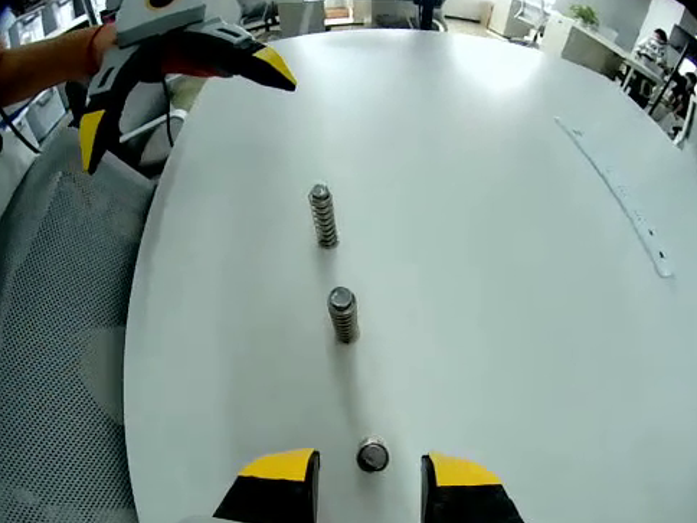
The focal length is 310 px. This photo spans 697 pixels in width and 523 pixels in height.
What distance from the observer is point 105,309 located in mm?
228

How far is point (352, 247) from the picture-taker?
0.24 metres

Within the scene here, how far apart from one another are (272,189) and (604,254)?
343 mm

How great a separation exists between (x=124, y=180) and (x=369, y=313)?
318mm

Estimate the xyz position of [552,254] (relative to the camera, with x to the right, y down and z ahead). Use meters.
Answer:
(0.185, -0.014, 0.236)

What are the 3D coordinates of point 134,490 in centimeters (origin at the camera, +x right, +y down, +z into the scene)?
(-17.4, 16.8, 14.4)

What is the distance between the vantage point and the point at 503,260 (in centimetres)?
23.4

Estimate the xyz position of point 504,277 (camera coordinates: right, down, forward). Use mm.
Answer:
(126, 10, 225)

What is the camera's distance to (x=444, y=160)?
0.30 m

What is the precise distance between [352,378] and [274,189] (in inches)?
7.48

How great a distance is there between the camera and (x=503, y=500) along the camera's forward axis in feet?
0.18

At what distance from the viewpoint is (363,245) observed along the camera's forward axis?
24.5cm

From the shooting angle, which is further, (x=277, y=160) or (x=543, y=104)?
(x=543, y=104)

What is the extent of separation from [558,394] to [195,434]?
0.885 ft

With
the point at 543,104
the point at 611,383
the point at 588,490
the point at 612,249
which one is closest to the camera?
the point at 588,490

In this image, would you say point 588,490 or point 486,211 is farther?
point 486,211

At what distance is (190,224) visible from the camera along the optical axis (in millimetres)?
272

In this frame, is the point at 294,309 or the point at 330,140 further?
the point at 330,140

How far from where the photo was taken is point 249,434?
0.566 ft

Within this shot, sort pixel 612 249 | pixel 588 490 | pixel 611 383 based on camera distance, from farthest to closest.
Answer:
pixel 612 249
pixel 611 383
pixel 588 490

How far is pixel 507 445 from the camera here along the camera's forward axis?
158mm

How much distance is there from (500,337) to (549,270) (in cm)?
8.7

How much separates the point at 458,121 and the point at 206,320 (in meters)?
0.36
